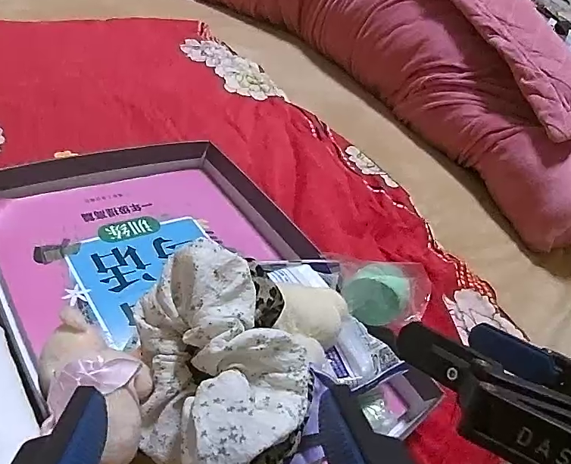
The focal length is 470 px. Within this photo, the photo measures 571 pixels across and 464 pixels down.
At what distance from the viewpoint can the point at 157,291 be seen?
0.202m

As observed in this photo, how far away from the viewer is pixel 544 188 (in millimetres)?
536

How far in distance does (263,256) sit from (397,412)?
16.1cm

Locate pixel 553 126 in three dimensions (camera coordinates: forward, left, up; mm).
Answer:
(523, -351, 141)

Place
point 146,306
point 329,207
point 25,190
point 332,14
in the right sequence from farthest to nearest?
point 332,14
point 329,207
point 25,190
point 146,306

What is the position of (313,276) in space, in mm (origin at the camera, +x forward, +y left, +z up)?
(288, -17, -28)

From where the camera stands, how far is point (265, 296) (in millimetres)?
217

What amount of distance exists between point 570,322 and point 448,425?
0.310 m

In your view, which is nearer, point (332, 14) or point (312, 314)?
point (312, 314)

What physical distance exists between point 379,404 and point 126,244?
21.1 cm

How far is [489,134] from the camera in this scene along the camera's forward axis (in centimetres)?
60.2

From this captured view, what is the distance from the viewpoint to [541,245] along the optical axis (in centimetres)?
56.3

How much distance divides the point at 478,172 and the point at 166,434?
624 mm

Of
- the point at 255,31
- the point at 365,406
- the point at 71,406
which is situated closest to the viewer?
the point at 71,406

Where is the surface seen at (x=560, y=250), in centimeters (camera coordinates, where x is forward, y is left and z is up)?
(61.8, -42.1, -1.8)

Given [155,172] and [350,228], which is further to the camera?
[350,228]

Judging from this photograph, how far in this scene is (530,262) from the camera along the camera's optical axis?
1.812ft

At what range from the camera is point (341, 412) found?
10.4cm

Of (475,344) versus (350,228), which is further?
(350,228)

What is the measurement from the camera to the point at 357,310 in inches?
11.71

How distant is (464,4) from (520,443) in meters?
0.693

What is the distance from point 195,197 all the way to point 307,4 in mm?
634

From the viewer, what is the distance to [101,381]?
6.66 inches
